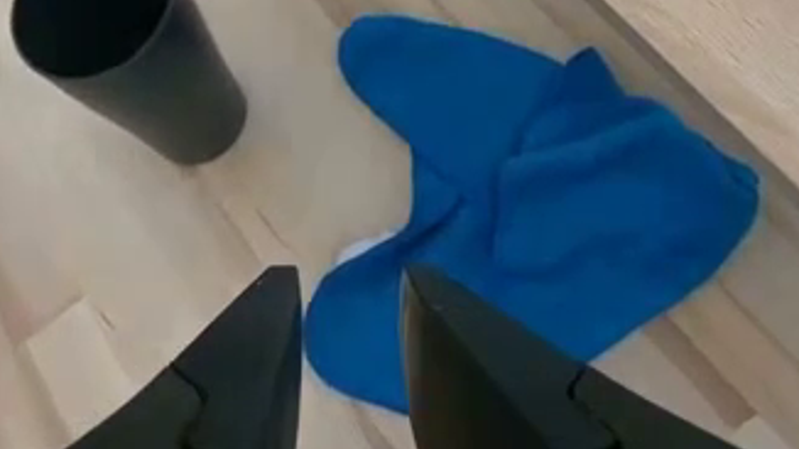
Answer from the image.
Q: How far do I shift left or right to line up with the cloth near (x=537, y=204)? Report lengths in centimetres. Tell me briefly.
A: About 10.6 centimetres to the right, I think.
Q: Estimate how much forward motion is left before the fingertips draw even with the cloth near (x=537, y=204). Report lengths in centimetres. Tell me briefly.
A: Close to 24.5 centimetres.
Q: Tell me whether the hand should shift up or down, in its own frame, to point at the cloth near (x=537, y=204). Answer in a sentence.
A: The gripper should go down.
